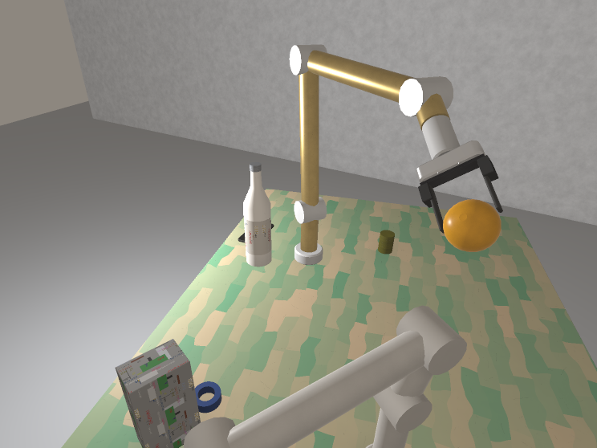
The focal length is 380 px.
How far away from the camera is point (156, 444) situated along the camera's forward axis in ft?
1.98

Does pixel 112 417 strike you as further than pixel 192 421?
Yes

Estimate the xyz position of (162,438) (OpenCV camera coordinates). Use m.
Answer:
(-0.220, 0.346, 0.607)

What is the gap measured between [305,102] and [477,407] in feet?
2.47

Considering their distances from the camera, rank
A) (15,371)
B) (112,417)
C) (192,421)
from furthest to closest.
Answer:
(15,371), (112,417), (192,421)

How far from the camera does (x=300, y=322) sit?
914 millimetres

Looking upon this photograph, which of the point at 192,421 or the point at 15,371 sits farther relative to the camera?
the point at 15,371

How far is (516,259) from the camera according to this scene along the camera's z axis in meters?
1.17

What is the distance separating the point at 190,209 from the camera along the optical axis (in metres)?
2.82

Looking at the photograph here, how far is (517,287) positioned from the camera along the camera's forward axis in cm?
105.2

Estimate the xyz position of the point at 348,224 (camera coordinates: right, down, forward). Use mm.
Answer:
(176, 2, 1344)

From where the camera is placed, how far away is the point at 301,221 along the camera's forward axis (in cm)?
106.2

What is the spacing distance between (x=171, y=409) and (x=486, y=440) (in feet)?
1.78

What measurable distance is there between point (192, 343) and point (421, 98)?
688 mm

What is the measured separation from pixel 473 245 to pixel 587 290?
2.05 meters

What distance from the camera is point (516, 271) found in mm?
1115

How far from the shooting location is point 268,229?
1069mm

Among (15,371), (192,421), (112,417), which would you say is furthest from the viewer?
(15,371)

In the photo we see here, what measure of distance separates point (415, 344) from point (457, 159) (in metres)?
0.31

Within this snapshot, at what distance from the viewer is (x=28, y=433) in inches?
51.49

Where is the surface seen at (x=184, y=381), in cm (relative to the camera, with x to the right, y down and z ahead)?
(-17.8, 24.7, 59.1)

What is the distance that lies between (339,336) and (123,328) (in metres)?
1.28
